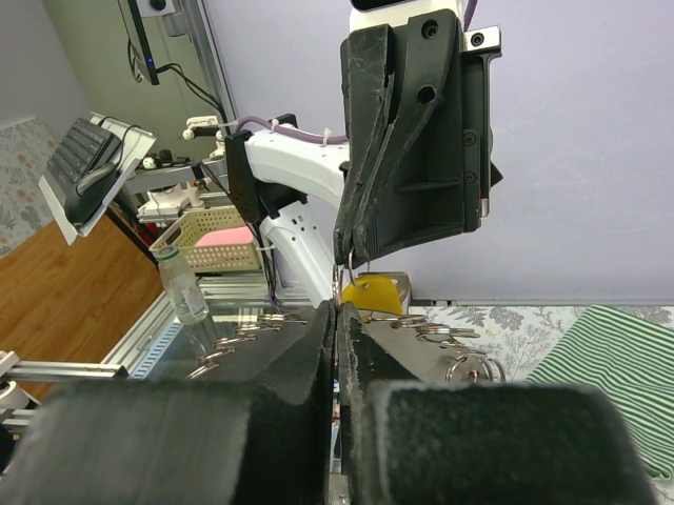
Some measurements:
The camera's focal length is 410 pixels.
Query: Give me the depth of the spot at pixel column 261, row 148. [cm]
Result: 45.3
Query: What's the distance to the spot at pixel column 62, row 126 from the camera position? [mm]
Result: 2196
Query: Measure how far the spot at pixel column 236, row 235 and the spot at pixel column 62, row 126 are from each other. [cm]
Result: 179.1
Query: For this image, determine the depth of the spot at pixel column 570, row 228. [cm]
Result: 73.6
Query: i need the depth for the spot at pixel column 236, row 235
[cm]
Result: 106.5
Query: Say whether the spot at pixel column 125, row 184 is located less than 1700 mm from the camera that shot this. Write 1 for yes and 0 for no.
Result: 1
